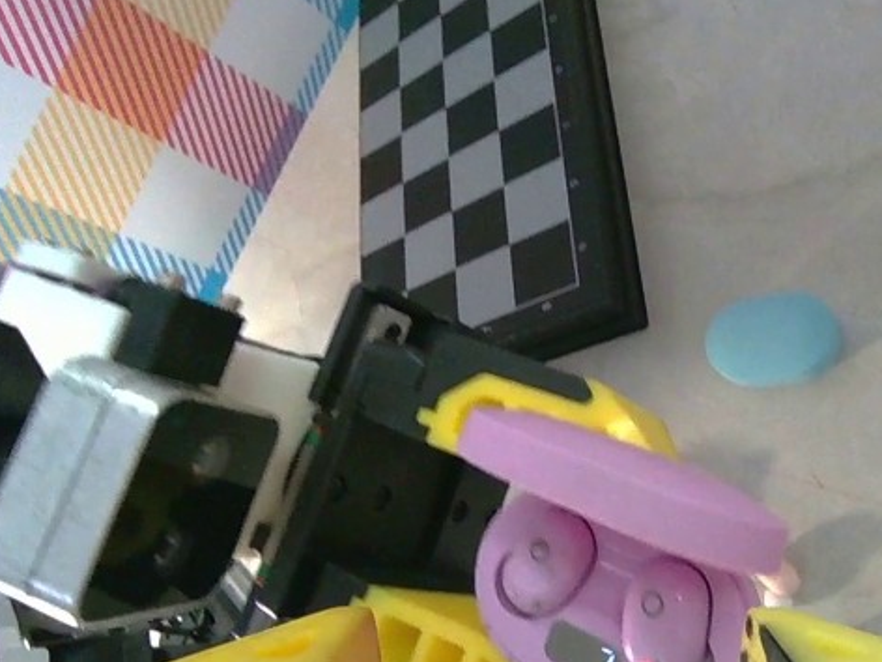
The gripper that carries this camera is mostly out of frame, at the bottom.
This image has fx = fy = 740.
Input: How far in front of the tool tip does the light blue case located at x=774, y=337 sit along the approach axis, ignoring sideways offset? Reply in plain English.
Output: 23.8 centimetres or so.
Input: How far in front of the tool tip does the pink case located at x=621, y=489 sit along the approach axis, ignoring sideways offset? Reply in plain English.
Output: 2.4 centimetres or so.
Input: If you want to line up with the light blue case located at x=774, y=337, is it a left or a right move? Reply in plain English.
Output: Going by the photo, right.
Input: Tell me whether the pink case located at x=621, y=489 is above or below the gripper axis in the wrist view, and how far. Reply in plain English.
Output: Just 0.7 centimetres up.
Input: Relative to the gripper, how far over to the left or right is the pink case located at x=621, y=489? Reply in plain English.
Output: Estimate: 0.9 centimetres to the right.
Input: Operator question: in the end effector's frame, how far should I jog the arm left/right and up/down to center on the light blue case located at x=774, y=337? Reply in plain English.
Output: Move the gripper 10.0 centimetres to the right and 6.2 centimetres down.
